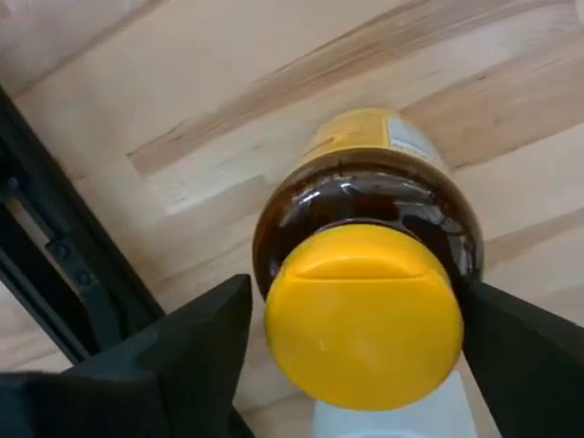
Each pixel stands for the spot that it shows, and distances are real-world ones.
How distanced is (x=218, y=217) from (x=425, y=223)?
0.14 meters

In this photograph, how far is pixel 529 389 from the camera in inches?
2.77

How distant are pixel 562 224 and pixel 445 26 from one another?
109 mm

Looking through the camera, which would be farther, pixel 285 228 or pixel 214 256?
pixel 214 256

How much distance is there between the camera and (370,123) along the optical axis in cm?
14.5

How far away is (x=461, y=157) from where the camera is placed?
0.594 feet

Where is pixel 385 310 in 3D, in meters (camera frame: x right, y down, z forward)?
(0.020, 0.020, 0.084)

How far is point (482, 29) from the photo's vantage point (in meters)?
0.16

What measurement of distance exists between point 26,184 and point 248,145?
11.9cm

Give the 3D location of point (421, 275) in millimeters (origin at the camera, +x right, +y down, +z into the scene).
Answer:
(27, 12, 81)

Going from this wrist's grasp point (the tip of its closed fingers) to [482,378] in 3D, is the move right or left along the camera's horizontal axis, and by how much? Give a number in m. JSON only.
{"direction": "right", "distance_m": 0.027}

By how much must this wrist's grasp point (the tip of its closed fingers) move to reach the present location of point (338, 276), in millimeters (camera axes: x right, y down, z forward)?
(-7, -8, -25)

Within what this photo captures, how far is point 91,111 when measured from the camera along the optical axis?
210mm

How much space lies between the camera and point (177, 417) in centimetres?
6.4

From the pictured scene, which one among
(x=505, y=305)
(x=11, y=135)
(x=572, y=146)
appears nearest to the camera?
(x=505, y=305)

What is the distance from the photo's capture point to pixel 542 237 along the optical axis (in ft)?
0.61

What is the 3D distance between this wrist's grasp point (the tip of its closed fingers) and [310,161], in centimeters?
3.9

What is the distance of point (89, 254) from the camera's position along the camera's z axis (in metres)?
0.21

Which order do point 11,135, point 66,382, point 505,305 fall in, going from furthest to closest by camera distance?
1. point 11,135
2. point 505,305
3. point 66,382

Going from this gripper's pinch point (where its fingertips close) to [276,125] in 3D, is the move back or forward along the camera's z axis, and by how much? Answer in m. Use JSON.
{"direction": "forward", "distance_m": 0.085}

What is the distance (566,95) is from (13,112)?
0.867 feet

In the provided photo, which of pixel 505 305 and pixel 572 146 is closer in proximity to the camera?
pixel 505 305

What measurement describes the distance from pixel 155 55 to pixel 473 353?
186 millimetres

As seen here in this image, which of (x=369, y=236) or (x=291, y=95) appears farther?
(x=291, y=95)

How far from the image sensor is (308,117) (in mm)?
189

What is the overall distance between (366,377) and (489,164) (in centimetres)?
13.3

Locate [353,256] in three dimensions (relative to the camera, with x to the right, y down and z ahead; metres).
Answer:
(0.013, 0.008, 0.082)
